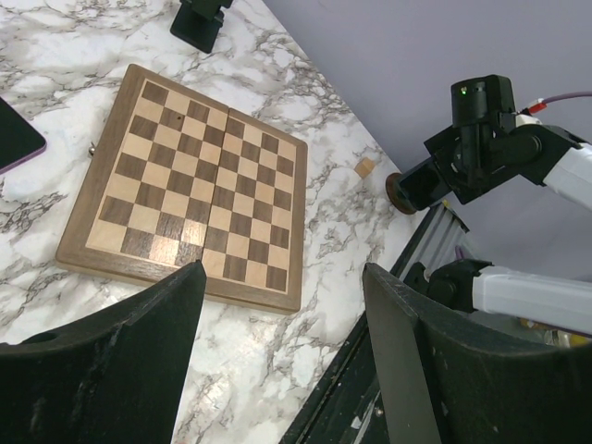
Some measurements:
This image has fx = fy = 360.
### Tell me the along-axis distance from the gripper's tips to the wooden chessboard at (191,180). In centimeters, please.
26.3

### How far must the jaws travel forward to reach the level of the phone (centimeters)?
23.8

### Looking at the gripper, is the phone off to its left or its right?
left

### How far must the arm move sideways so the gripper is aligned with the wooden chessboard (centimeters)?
13.1 to the left

